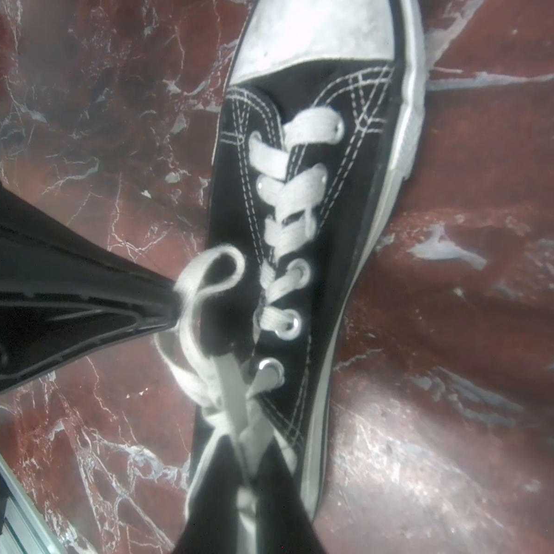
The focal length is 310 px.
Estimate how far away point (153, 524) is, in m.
0.214
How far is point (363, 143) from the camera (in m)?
0.108
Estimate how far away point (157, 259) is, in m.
0.213
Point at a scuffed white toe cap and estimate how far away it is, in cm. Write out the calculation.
Location: (296, 31)
Opposite edges: (241, 43), (393, 19)
Size in the image = √((393 − 241)² + (43 − 19)²) = 154 px
Physical size ≈ 6.2 cm
Distance = focal length × physical size ÷ size in the image = 310 × 6.2 ÷ 154 = 12.5 cm
